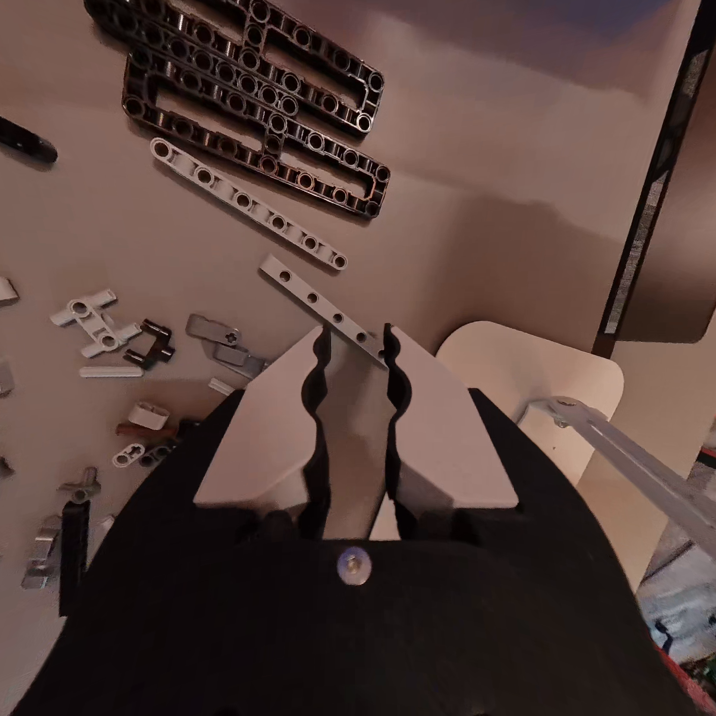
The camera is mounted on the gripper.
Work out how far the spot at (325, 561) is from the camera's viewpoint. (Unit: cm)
5.0cm
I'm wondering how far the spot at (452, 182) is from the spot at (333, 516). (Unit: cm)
20.9cm
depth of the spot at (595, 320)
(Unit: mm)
208mm
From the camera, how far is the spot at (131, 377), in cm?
14.2cm
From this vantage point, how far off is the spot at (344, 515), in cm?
19.9cm
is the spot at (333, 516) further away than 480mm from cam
nope
